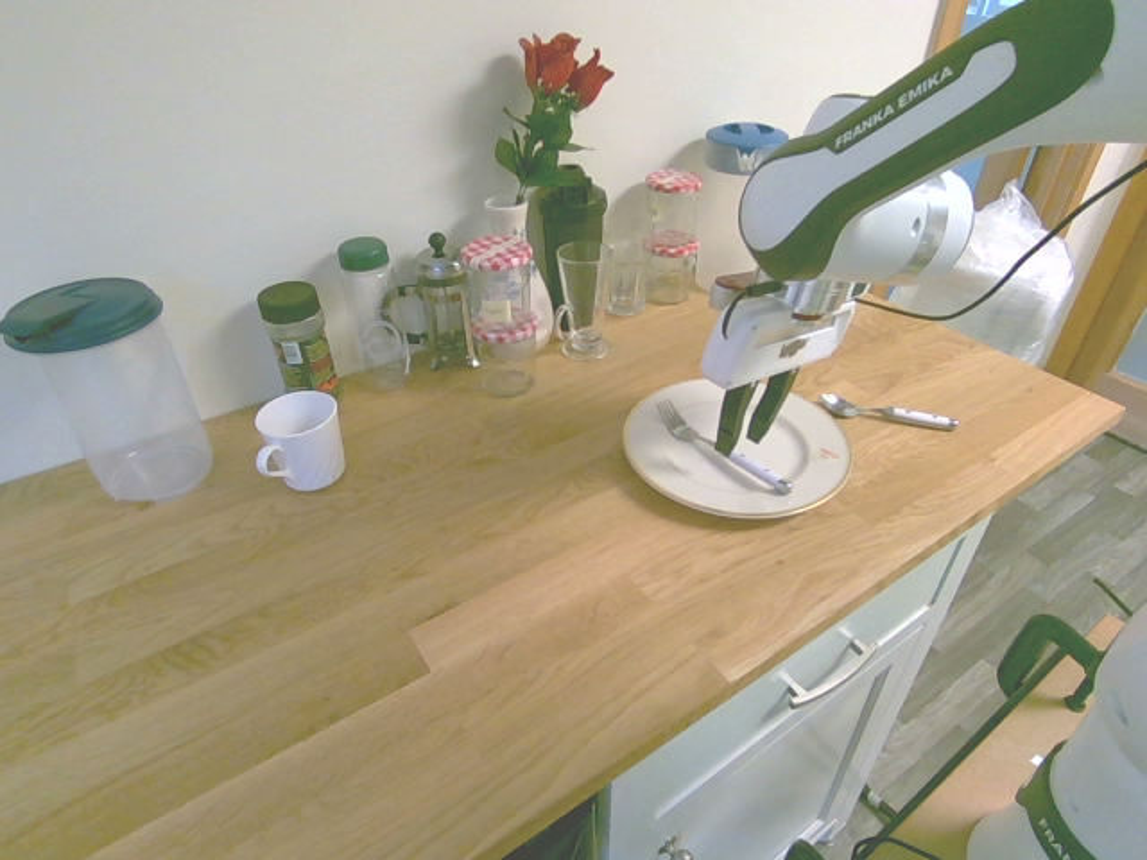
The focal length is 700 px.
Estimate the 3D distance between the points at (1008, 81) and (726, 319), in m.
0.28
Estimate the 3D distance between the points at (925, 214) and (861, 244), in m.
0.06
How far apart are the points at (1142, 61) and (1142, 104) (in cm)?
2.1
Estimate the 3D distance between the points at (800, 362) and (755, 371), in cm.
7.8
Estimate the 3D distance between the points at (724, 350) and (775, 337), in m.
0.07
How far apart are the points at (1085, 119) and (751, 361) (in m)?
0.32
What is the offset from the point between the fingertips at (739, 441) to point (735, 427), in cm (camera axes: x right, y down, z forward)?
-1.4, -1.5, -4.2
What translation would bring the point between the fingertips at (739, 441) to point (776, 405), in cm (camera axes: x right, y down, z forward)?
3.7, -3.8, -1.4
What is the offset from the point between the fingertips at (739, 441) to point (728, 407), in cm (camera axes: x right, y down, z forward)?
-2.1, -3.5, -4.4
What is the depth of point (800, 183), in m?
0.48
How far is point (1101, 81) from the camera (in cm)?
34.1
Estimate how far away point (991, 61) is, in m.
0.37
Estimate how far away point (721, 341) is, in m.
0.63
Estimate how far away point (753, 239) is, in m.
0.52
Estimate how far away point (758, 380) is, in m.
0.69
